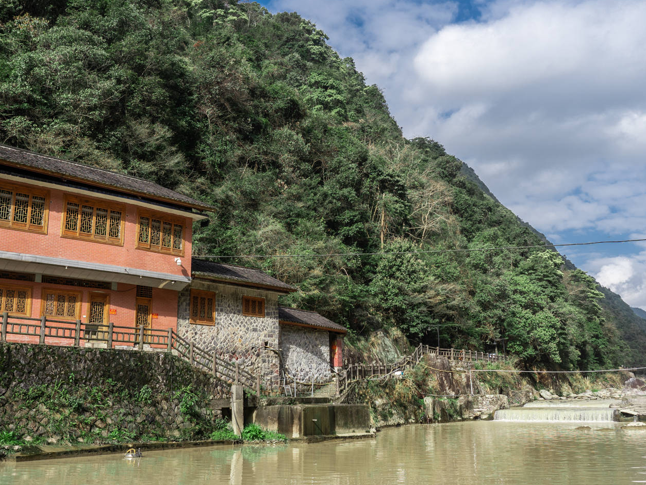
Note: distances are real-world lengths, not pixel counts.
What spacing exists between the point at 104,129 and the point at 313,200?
13.6m

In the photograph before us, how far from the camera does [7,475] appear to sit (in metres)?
12.1

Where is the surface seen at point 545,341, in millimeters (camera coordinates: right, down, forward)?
(17546, 7772, 50748)

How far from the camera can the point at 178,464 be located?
47.7ft

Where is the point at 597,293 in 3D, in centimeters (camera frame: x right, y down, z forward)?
(2895, 534, 6810)

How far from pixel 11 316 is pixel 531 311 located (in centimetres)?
4412

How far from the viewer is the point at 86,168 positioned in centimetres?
2224

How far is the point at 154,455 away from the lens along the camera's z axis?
53.4 feet

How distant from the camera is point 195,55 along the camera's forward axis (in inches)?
1597

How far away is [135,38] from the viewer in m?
33.6

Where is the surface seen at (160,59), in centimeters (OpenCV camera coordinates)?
(-911, -1022, 3493)

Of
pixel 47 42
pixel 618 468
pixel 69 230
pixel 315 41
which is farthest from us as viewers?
pixel 315 41

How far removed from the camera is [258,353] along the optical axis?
25.1 metres

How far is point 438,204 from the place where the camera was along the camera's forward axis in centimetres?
4947

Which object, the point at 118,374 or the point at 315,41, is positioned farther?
the point at 315,41

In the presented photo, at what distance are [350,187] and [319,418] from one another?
2157cm

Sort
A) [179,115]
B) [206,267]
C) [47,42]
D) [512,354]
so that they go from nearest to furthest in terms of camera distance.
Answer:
[206,267] → [47,42] → [179,115] → [512,354]

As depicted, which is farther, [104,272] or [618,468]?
[104,272]

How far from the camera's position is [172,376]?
19299 millimetres

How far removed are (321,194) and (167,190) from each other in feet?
55.9

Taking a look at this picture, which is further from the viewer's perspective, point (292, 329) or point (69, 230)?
point (292, 329)

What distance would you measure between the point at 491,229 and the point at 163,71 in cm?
3923

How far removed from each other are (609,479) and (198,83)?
105ft
